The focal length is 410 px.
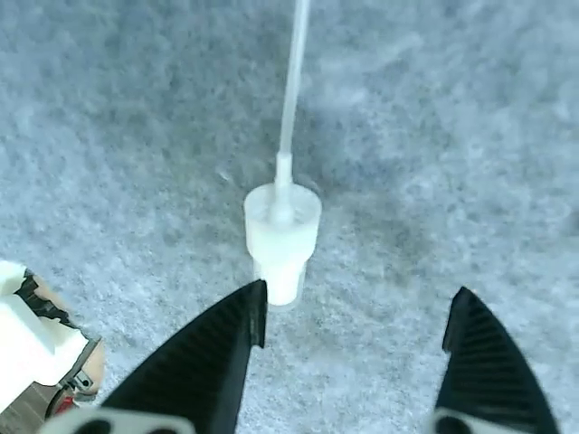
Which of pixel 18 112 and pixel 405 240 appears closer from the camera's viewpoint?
pixel 405 240

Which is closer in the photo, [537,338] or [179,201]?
[537,338]

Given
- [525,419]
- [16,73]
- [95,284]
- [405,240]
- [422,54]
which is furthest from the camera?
[95,284]

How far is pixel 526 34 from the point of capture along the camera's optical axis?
0.315 feet

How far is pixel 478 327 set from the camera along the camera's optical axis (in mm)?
104

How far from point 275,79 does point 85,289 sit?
154 millimetres

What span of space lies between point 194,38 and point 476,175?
0.304 ft

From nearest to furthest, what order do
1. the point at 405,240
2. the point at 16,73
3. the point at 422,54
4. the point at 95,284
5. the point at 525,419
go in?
the point at 525,419 → the point at 422,54 → the point at 405,240 → the point at 16,73 → the point at 95,284

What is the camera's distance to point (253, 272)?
0.163 meters

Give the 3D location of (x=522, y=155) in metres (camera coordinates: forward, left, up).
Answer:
(0.109, -0.059, 0.017)

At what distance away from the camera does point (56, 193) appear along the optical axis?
0.586 ft

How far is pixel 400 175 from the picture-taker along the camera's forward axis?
12.3 centimetres

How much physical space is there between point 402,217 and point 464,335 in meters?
0.042

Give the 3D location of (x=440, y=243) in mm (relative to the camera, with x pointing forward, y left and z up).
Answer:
(130, -45, -8)

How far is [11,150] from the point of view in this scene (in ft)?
0.575

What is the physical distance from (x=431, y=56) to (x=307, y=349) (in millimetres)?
124

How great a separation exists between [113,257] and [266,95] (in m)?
0.113

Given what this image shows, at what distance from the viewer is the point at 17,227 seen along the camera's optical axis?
199mm

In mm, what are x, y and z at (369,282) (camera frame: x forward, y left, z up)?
(147, -25, -23)

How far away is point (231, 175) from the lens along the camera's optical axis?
5.67 inches

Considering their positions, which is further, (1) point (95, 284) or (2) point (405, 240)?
(1) point (95, 284)

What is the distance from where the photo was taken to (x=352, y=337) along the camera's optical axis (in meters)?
0.163

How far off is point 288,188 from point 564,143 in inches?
3.06
